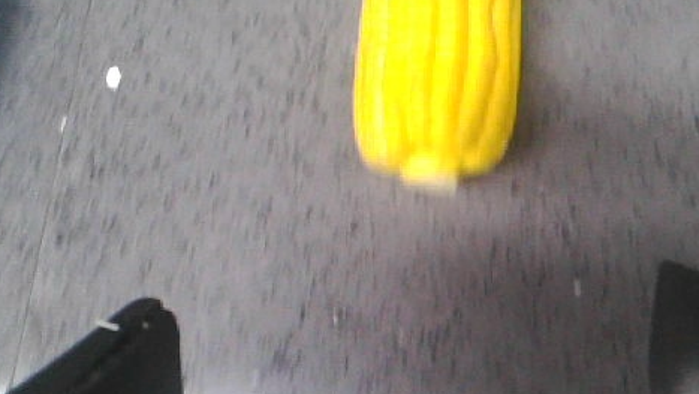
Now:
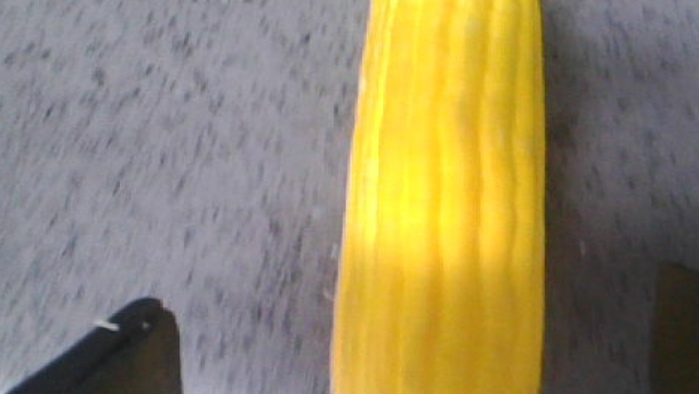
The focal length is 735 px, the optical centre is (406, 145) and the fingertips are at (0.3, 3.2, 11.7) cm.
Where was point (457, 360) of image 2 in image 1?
[451, 70]
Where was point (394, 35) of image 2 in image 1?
out of view
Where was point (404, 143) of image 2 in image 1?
out of view
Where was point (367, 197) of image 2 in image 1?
out of view
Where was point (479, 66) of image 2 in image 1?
out of view
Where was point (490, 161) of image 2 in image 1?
out of view
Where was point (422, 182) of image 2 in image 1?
out of view
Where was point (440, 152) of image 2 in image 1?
out of view
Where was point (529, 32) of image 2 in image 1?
out of view
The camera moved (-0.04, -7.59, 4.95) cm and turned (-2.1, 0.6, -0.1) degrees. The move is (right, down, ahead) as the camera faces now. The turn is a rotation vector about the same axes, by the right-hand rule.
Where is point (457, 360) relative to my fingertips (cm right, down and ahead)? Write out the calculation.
Same point in image 1: (451, 70)
Lens distortion: small
With the camera's turn undone = (451, 70) rotated by (2.1, -0.6, 0.1) degrees = (444, 43)
Shift in y = 43 - 360 = -317 px
Pixels from centre = 43 - 145 = -102 px
Depth = (focal length × move down - pixels from centre × move ahead) / shift = (735 × (-7.59) - (-102) × 4.95) / (-317) = (-5578.65 - (-504.9)) / (-317) = -5073.75 / (-317) = 16.0 cm
Right of the camera = (x - centre x) × depth / focal length = (457 - 406) × 16.0 / 735 = 1.1 cm
Down from the camera = (y - centre y) × depth / focal length = (360 - 145) × 16.0 / 735 = 4.7 cm
Offset = (right, down, depth) - fingertips = (1.1, 4.7, 16.0) - (0.3, 3.2, 11.7) = (0.8, 1.5, 4.3) cm
Between the fingers? no
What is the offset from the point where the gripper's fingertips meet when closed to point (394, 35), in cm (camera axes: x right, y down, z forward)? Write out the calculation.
Same point in image 1: out of view, so can't triangulate
Estimated depth ≈ 18.3 cm
Right of the camera = (x - centre x) × depth / focal length = (394 - 406) × 18.3 / 735 = -0.3 cm
Down from the camera = (y - centre y) × depth / focal length = (35 - 145) × 18.3 / 735 = -2.7 cm
Offset = (right, down, depth) - fingertips = (-0.3, -2.7, 18.3) - (0.3, 3.2, 11.7) = (-0.6, -5.9, 6.6) cm
Between the fingers? no
